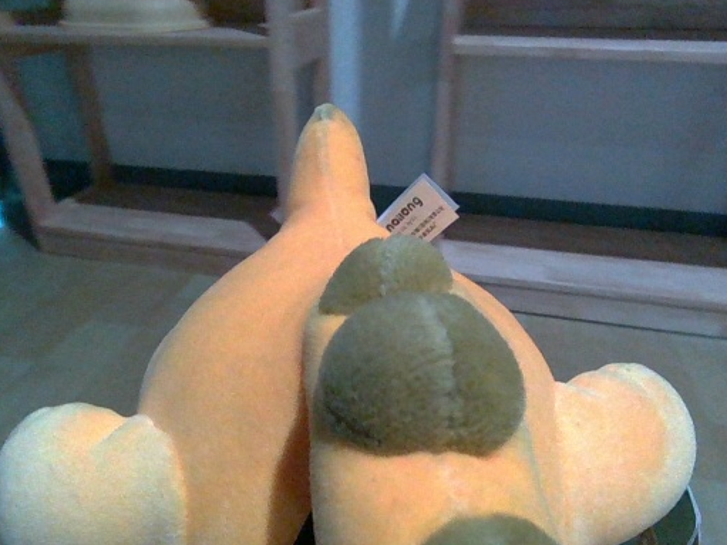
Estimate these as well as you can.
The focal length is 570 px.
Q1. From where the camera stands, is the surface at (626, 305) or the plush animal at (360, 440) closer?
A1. That would be the plush animal at (360, 440).

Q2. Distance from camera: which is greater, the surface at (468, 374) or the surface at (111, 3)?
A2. The surface at (111, 3) is more distant.

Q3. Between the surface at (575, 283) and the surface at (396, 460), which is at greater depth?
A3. That would be the surface at (575, 283).

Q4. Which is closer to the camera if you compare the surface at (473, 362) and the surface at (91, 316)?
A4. That's the surface at (473, 362).

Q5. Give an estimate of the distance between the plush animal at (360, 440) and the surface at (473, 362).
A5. That's roughly 16 millimeters.

